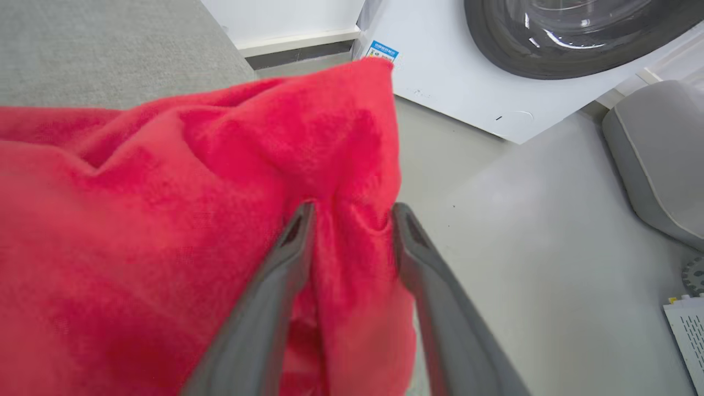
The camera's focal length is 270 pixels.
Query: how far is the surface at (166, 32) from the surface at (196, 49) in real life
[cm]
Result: It comes to 2.0 cm.
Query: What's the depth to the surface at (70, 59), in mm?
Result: That's 122 mm.
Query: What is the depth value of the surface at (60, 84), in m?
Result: Approximately 0.116 m.
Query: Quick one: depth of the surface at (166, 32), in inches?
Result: About 6.2 in from the camera.
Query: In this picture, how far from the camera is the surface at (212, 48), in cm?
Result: Maybe 16.8 cm.
